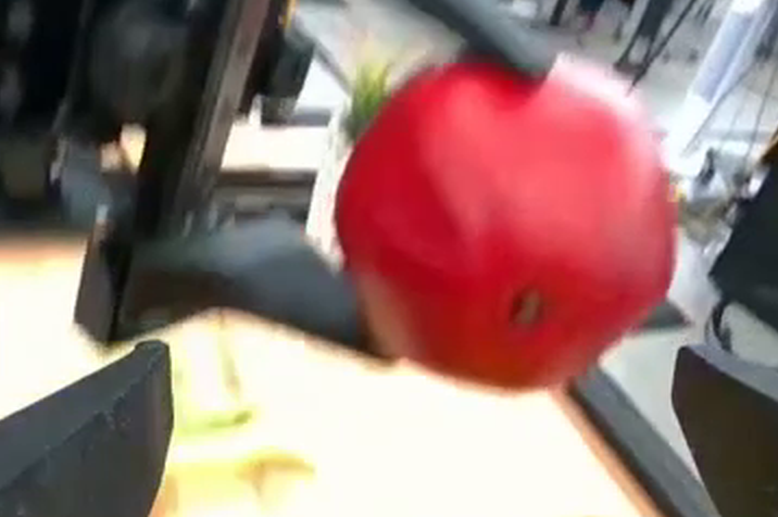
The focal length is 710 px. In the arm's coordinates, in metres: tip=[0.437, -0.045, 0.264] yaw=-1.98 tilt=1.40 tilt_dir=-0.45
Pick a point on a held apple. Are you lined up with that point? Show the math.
Held apple: pixel (505, 246)
Going straight down, the gripper lands: below the image
Gap right in the image ≈ 0.017 m
Gap up in the image ≈ 0.037 m
Image right, in the arm's axes = (cos(yaw), sin(yaw)) = (cos(-1.98), sin(-1.98)) = (-0.398, -0.917)
Image up, in the arm's axes = (-sin(yaw), cos(yaw)) = (0.917, -0.398)
Move = gap right · image right + gap up · image up = 0.017 · (-0.398, -0.917) + 0.037 · (0.917, -0.398) = (0.027, -0.030) m
Target = tip + move = (0.437, -0.045) + (0.027, -0.030) = (0.464, -0.075) m
Distance to move = √(0.027² + (-0.030)²) = 0.040 m
Lined up (within 0.02 m)? 0.040 ≥ 0.02, so no
